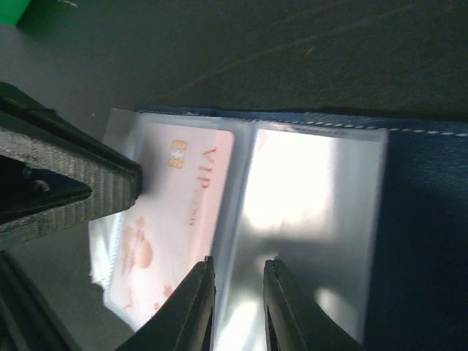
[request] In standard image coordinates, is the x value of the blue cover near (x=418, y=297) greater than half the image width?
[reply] yes
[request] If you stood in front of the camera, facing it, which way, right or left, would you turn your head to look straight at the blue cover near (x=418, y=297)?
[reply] left
